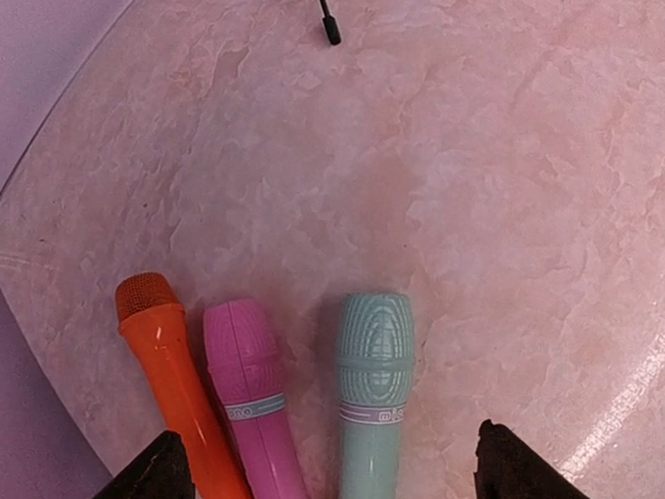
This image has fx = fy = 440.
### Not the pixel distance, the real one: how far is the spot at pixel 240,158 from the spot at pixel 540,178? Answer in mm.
209 mm

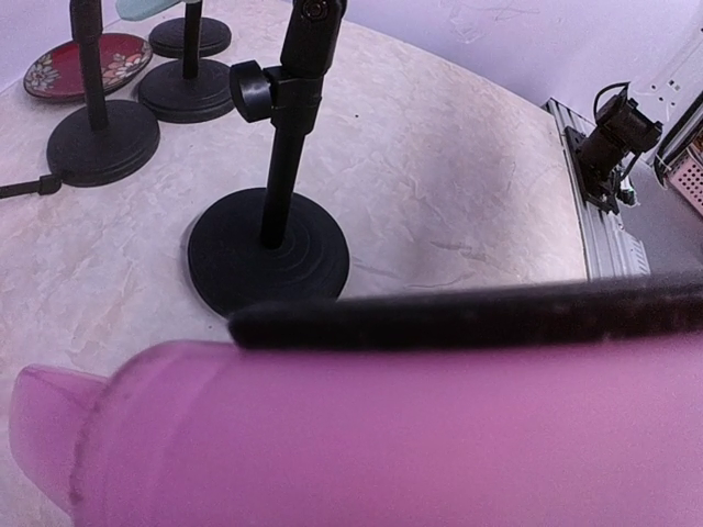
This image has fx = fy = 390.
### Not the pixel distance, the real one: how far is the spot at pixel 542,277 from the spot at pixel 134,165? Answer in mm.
381 mm

